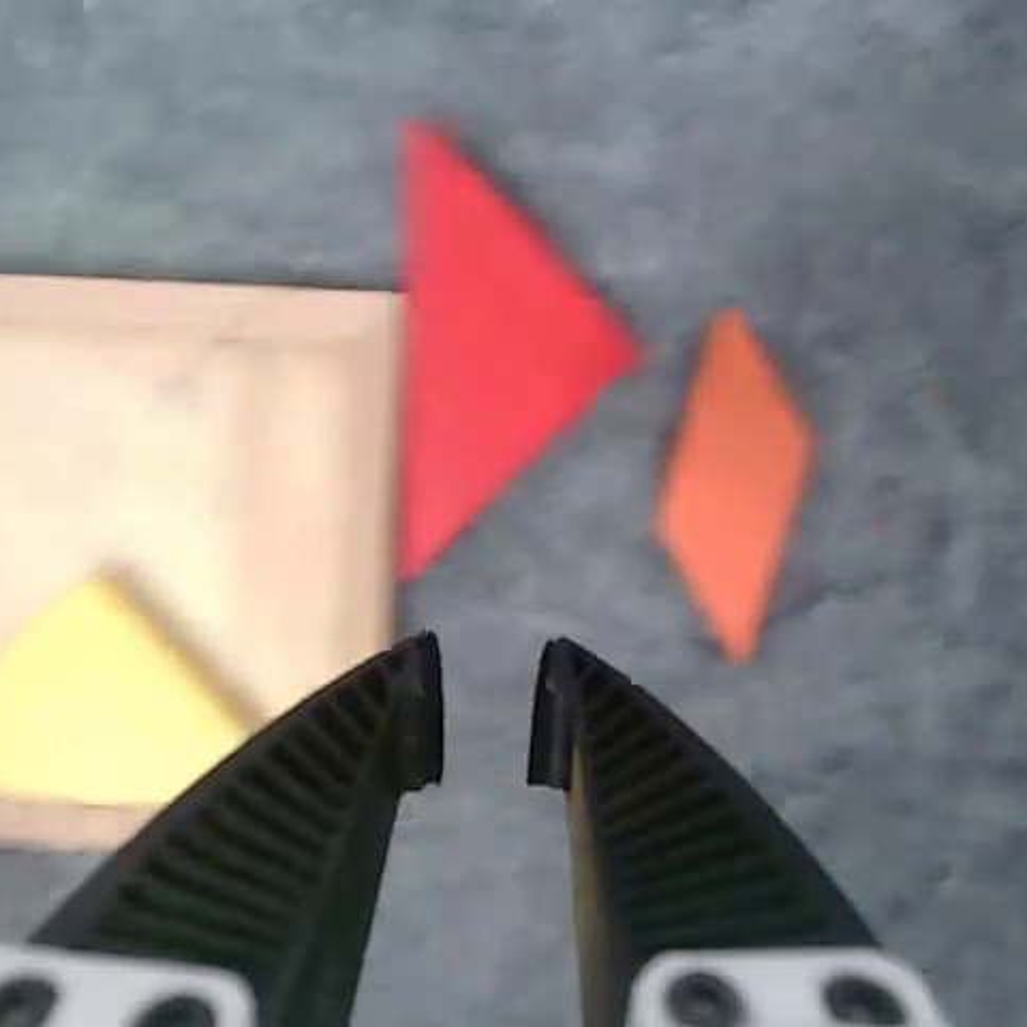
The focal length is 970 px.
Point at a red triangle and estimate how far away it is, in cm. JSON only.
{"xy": [516, 343], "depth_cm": 21.3}
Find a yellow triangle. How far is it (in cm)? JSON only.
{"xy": [88, 711], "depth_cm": 22.2}
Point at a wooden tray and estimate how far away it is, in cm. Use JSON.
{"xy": [35, 437], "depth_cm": 22.1}
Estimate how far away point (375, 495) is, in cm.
21.7
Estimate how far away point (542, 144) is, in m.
0.210
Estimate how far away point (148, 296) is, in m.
0.215
